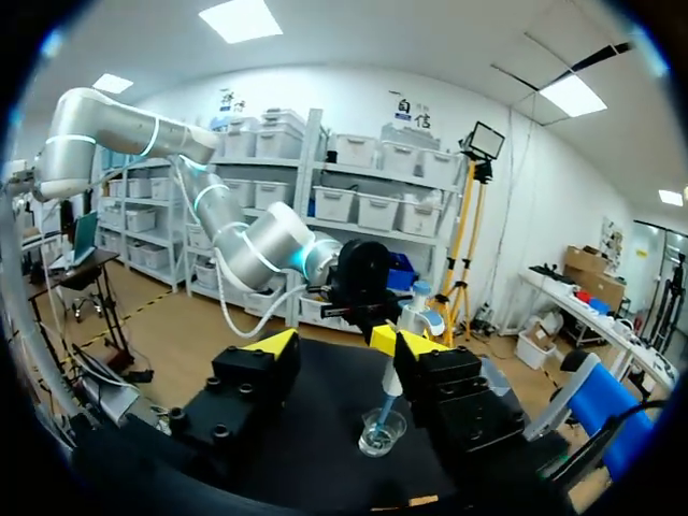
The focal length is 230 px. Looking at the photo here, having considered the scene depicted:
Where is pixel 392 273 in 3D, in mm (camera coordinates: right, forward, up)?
(319, 1612, -160)

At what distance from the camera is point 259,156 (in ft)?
5.283

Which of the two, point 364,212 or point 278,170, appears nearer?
point 364,212

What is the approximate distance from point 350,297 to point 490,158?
5.610ft

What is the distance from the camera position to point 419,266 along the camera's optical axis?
7.269 feet

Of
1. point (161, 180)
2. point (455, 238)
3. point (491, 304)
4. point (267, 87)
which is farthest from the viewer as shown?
point (491, 304)

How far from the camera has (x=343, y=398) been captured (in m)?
0.401

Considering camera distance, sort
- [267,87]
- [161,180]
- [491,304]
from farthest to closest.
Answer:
[491,304] > [267,87] > [161,180]

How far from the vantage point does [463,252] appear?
211.4 centimetres

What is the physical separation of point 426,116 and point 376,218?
1.313 m

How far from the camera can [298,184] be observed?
1.604 meters

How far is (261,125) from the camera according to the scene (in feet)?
5.045

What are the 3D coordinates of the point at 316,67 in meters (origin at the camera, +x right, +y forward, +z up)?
(-0.348, 1.843, 1.994)

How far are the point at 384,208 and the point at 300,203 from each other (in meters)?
0.615

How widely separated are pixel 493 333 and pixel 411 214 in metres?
1.793

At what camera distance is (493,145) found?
1239 millimetres

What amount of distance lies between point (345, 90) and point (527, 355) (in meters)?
3.182

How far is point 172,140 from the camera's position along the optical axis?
0.333 metres

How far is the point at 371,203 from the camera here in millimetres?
1518

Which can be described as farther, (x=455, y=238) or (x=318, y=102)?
(x=318, y=102)

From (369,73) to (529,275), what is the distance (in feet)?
8.604

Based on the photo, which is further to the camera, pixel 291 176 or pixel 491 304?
pixel 491 304

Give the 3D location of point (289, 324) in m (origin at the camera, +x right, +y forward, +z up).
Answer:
(-0.506, 1.834, -0.624)
